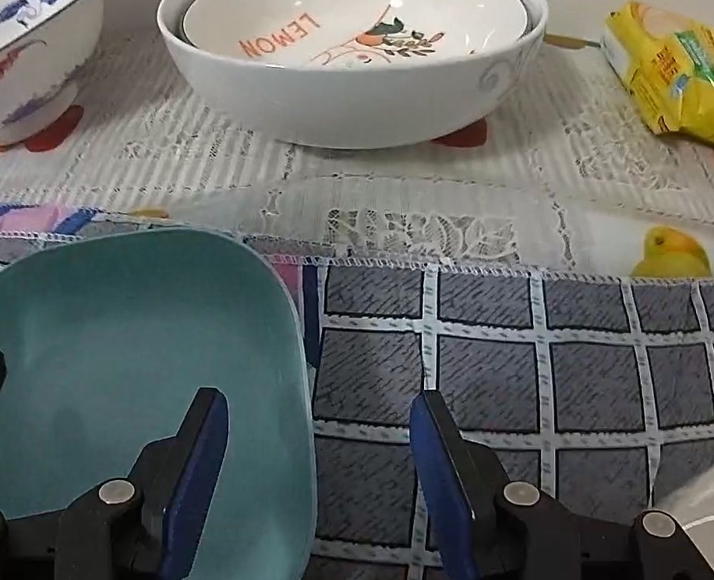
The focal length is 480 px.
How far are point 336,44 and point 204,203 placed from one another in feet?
0.455

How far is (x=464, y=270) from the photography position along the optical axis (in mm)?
182

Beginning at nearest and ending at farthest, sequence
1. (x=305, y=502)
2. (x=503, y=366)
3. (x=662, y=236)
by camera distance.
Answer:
(x=305, y=502) < (x=503, y=366) < (x=662, y=236)

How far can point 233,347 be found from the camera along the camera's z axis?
0.521 ft

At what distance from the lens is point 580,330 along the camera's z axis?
0.550 feet

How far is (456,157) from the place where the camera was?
22.5 cm

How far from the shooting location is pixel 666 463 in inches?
5.52

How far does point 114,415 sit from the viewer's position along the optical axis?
0.498 ft

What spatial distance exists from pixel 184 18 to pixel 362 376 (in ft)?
0.648

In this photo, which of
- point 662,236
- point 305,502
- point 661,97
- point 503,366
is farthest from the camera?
point 661,97

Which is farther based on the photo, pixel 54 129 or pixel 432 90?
pixel 54 129

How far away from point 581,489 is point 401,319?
0.088 m

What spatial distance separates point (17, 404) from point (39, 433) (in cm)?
1.5

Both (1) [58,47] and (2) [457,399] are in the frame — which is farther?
(1) [58,47]

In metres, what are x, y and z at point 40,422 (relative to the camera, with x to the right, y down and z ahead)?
(-0.117, 0.051, 0.147)

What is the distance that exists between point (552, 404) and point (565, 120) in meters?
0.172

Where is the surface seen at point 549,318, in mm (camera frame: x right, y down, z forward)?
(73, 11, 171)

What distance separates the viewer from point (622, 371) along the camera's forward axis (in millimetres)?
159

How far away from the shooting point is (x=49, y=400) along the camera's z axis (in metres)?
0.151

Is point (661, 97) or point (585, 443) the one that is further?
point (661, 97)

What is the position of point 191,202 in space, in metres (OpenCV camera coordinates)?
(-0.075, -0.040, 0.207)

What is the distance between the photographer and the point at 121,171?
22.4 cm

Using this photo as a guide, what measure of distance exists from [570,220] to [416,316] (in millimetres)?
88
